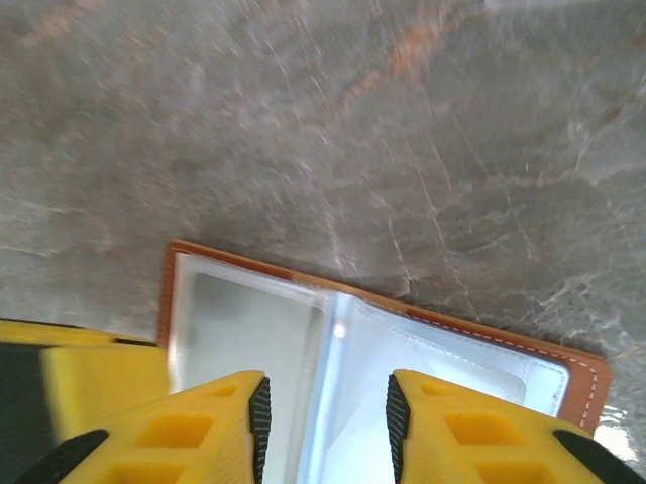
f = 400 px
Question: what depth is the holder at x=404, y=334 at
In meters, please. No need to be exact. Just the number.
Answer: 0.12

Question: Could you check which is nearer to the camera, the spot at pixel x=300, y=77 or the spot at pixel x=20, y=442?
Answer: spot at pixel x=20, y=442

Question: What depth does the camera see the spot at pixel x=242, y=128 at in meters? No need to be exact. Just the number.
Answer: 0.15

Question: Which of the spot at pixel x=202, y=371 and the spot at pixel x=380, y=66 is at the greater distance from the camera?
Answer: spot at pixel x=202, y=371

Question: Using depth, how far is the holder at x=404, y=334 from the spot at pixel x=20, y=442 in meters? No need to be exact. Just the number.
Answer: 0.10

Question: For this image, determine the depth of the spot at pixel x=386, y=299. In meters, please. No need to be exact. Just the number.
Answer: 0.13

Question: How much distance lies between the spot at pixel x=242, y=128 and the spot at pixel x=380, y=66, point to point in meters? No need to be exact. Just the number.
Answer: 0.05

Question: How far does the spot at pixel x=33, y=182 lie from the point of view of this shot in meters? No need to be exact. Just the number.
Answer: 0.20

